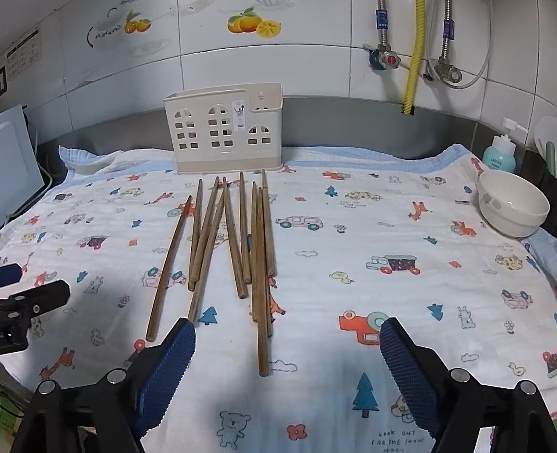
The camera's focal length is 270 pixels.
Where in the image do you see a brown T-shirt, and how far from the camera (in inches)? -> not found
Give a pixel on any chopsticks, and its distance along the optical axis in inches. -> column 235, row 249, 11.0 inches
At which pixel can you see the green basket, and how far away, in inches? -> can't see any green basket
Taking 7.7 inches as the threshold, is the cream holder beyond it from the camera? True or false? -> true
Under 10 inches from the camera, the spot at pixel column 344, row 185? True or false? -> false
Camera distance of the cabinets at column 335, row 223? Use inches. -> not in view
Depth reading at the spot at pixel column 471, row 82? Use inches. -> 15.0 inches
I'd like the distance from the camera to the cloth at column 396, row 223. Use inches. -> 12.6 inches
